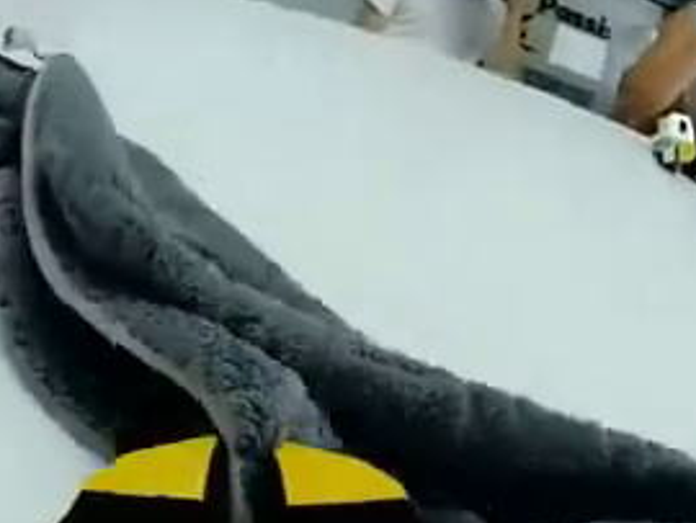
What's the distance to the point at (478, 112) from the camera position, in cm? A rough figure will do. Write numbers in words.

seventy-five centimetres

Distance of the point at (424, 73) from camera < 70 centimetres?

no

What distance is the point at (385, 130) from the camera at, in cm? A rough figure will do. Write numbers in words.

fifty-seven centimetres

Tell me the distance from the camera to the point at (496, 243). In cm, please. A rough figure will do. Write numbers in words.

forty-two centimetres

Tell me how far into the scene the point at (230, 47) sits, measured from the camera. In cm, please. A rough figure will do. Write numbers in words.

sixty-eight centimetres

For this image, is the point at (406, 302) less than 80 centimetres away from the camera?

yes

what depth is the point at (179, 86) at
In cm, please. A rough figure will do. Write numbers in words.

fifty-one centimetres

